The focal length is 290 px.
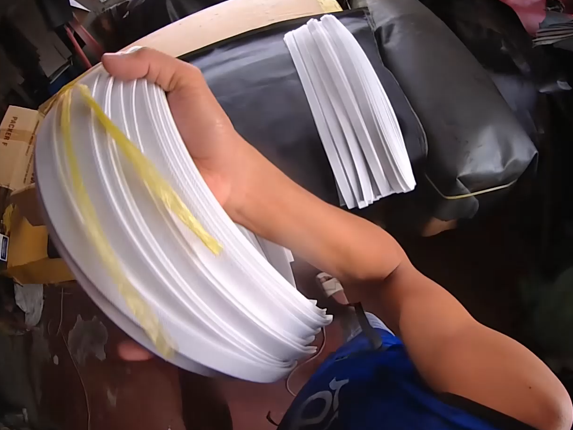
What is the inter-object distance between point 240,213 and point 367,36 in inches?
36.64

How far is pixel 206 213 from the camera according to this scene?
0.16 meters

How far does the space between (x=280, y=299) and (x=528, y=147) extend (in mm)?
826

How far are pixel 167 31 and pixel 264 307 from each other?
154.7 centimetres

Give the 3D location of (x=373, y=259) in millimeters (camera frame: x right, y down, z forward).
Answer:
(88, 46, 284)

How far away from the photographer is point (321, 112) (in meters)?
0.70

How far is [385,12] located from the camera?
33.30 inches

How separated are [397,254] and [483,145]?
536mm

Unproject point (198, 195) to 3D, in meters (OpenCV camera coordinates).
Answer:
(-0.050, -0.011, 0.160)

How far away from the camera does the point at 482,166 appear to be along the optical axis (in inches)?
23.81

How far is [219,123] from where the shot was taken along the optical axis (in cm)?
17.1

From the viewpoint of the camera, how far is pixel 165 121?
153 millimetres

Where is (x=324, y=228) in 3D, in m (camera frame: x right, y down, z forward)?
(0.033, 0.012, 0.251)

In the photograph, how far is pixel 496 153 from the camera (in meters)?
0.60

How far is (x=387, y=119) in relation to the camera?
25.11 inches

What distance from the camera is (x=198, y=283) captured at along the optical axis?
0.557 feet
